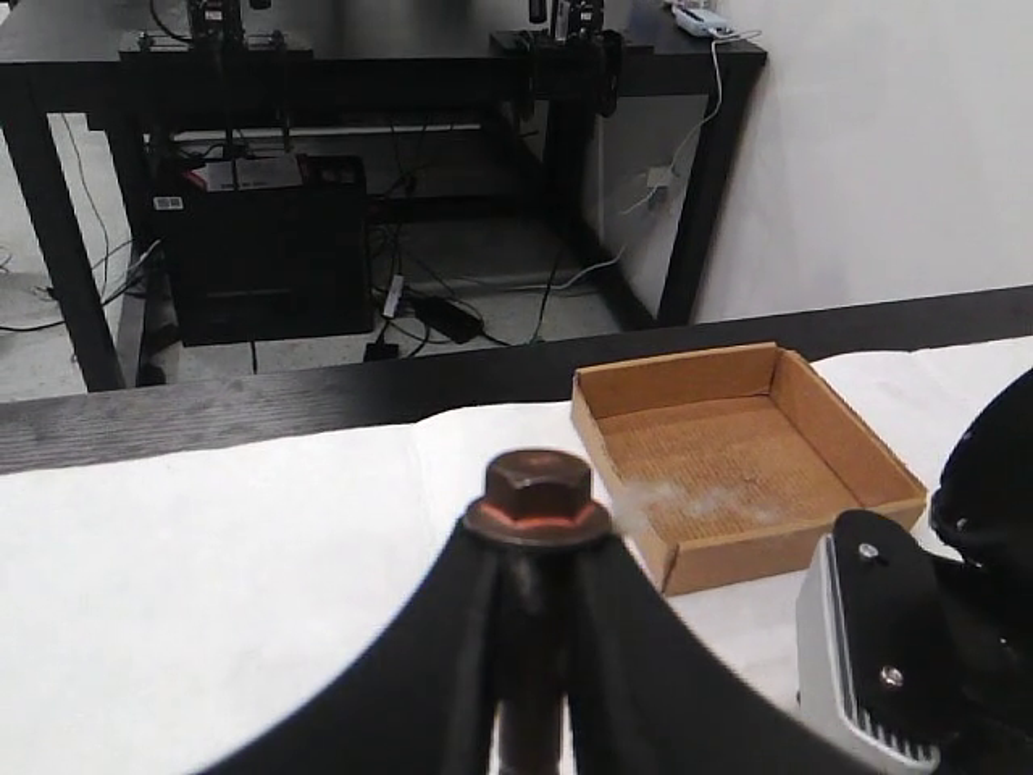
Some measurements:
[request] width of the cardboard box near (788, 549) in centimetres?
[reply] 17.0 centimetres
[request] Tell me: the bolt near (546, 485) or the cardboard box near (788, 549), which is nearer the camera?
[reply] the bolt
[request] How long would a straight line from the bolt near (546, 485) to the cardboard box near (788, 549) be in centimetres?
[reply] 36.1 centimetres
